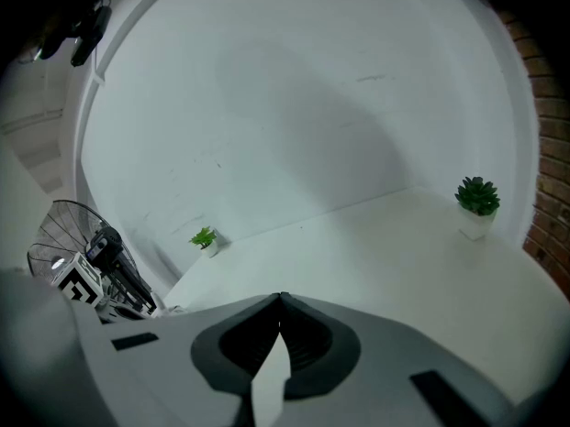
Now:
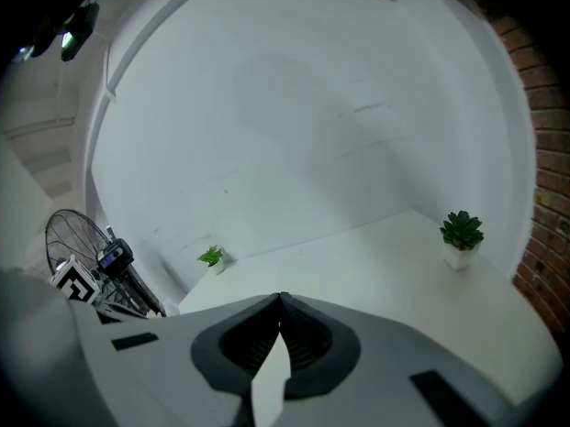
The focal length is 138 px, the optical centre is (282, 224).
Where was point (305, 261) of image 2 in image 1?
[304, 238]
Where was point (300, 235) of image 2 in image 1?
[298, 212]
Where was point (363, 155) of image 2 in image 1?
[366, 128]
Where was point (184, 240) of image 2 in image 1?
[174, 223]
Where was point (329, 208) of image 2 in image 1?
[330, 183]
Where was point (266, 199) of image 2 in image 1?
[262, 173]
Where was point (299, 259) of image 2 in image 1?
[298, 237]
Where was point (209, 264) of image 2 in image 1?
[202, 246]
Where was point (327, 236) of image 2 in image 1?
[326, 214]
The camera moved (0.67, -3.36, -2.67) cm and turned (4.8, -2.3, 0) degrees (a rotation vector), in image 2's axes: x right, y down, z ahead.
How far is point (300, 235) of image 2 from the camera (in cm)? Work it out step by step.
Same point in image 1: (298, 212)
Lens distortion: small
With the camera's turn undone = (298, 212) rotated by (-4.8, 2.3, 0) degrees = (304, 224)
Disparity in y = 224 - 235 = -11 px
Pixels from centre = 224 - 224 = 0 px
Depth = (focal length * move down - pixels from centre * move ahead) / disparity = (138 * (-3.36) - 0 * (-2.67)) / (-11) = (-463.68 - 0) / (-11) = -463.68 / (-11) = 42.2 cm
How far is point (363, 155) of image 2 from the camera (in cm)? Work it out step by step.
Same point in image 1: (366, 128)
Lens distortion: too large to triangulate
Depth ~ 30.0 cm
